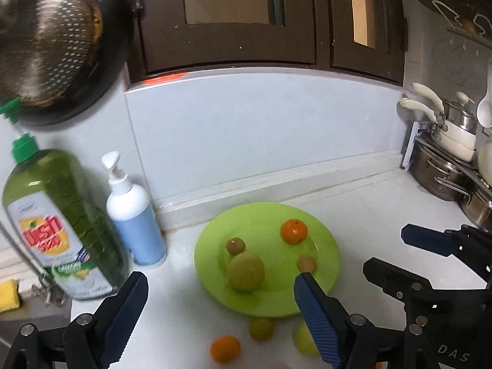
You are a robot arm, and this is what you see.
Do you know how wide the yellow fruit near (246, 271) is? Tell me briefly.
Roughly 46 mm.
Any idea how far the green plate near (256, 223) is from the orange near (295, 232)? Tell me briefly.
My estimate is 76 mm.
depth of the green plate
Tell me briefly.
The green plate sits about 383 mm away.
